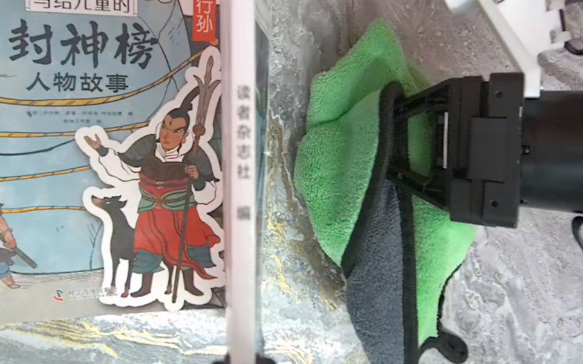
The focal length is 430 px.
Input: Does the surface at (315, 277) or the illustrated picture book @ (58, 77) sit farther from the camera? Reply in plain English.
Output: When the surface at (315, 277) and the illustrated picture book @ (58, 77) are compared by camera distance, the farther is the surface at (315, 277).
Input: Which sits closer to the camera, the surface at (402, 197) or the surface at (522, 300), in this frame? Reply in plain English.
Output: Looking at the surface at (402, 197) and the surface at (522, 300), what sits nearer the lens is the surface at (402, 197).
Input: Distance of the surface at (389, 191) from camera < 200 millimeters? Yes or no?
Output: no
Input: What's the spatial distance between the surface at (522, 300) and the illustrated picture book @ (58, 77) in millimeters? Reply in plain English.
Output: A straight line from the surface at (522, 300) to the illustrated picture book @ (58, 77) would be 381 millimeters long.
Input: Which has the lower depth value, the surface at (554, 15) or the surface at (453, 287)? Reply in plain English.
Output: In the depth comparison of the surface at (554, 15) and the surface at (453, 287), the closer one is the surface at (554, 15).
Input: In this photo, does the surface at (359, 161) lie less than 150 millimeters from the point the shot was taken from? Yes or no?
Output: no
